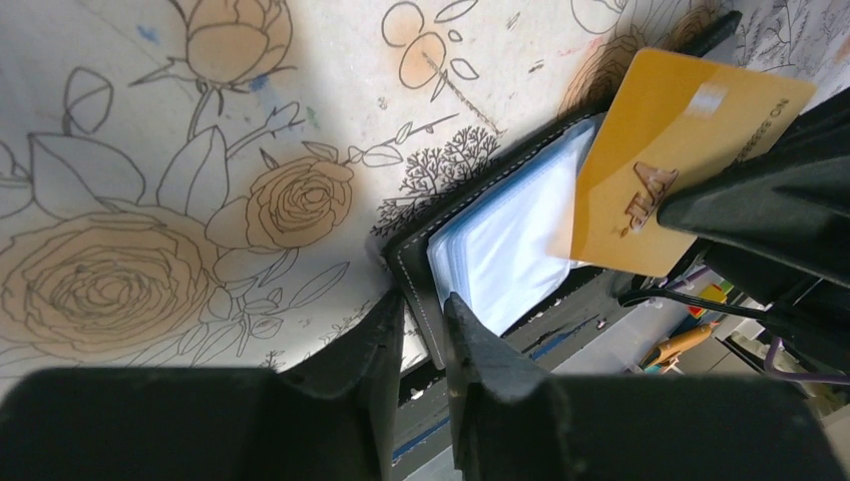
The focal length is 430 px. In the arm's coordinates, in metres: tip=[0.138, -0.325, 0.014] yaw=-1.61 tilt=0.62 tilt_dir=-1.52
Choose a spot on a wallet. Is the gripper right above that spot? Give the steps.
Wallet: pixel (405, 251)
Where the gripper would land: (420, 299)
Offset right in the image ≈ -0.005 m
Offset up in the image ≈ 0.027 m
Image right, in the arm's axes = (cos(yaw), sin(yaw)) = (cos(-1.61), sin(-1.61)) = (-0.039, -0.999)
Image up, in the arm's axes = (-sin(yaw), cos(yaw)) = (0.999, -0.039)
Move = offset right · image right + offset up · image up = -0.005 · (-0.039, -0.999) + 0.027 · (0.999, -0.039) = (0.027, 0.004) m
New position = tip + move = (0.138, -0.325) + (0.027, 0.004) = (0.165, -0.321) m
Length of the move = √(0.027² + 0.004²) = 0.027 m
Lined up (within 0.02 m)? 0.027 ≥ 0.02, so no
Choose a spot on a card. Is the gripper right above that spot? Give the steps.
Card: pixel (701, 114)
Where the gripper would land: (420, 299)
Offset right in the image ≈ 0.089 m
Offset up in the image ≈ 0.053 m
Image right, in the arm's axes = (cos(yaw), sin(yaw)) = (cos(-1.61), sin(-1.61)) = (-0.039, -0.999)
Image up, in the arm's axes = (-sin(yaw), cos(yaw)) = (0.999, -0.039)
Move = offset right · image right + offset up · image up = 0.089 · (-0.039, -0.999) + 0.053 · (0.999, -0.039) = (0.049, -0.091) m
New position = tip + move = (0.138, -0.325) + (0.049, -0.091) = (0.187, -0.416) m
Length of the move = √(0.049² + (-0.091)²) = 0.103 m
Lined up (within 0.02 m)? 0.103 ≥ 0.02, so no
